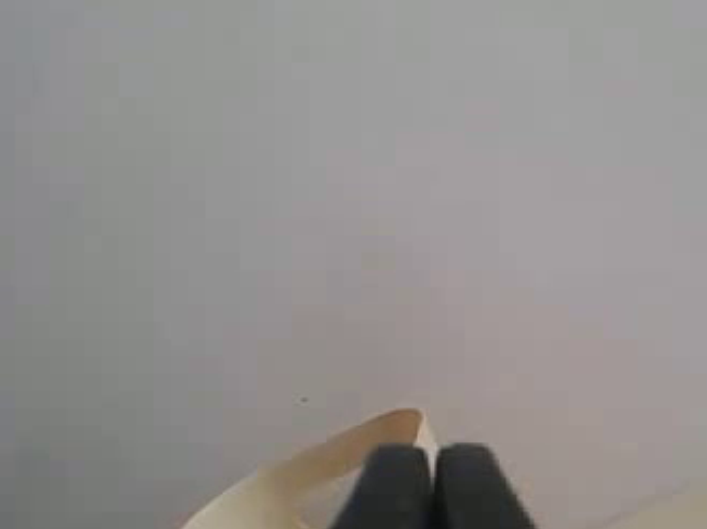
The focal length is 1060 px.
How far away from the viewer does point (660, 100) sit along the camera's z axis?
0.602 m

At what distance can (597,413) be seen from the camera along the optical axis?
665 mm

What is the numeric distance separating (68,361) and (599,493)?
1.167ft

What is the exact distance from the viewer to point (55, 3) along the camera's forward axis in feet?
2.127

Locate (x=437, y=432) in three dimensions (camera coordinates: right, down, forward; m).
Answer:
(0.055, 0.109, 0.688)

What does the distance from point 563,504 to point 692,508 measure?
8.5 cm

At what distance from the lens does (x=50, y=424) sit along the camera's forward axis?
734 millimetres

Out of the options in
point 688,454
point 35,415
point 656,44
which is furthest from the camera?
point 35,415

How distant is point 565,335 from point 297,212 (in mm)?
183

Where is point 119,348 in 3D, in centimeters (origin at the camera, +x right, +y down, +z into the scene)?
(-15.1, 5.4, 70.8)

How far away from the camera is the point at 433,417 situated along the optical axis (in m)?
0.685

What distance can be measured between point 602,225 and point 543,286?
2.04 inches

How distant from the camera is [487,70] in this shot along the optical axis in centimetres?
61.4

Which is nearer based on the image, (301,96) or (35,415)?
(301,96)

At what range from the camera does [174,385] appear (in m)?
0.710

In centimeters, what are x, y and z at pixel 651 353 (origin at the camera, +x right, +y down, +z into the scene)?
(18.3, 5.5, 64.7)

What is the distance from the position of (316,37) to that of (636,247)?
228 millimetres

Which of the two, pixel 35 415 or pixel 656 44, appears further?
pixel 35 415

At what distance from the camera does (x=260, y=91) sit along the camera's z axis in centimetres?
64.2

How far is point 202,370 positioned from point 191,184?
12.4cm

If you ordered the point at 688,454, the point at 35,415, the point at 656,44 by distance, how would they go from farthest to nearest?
the point at 35,415 → the point at 688,454 → the point at 656,44

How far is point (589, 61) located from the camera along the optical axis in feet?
1.977
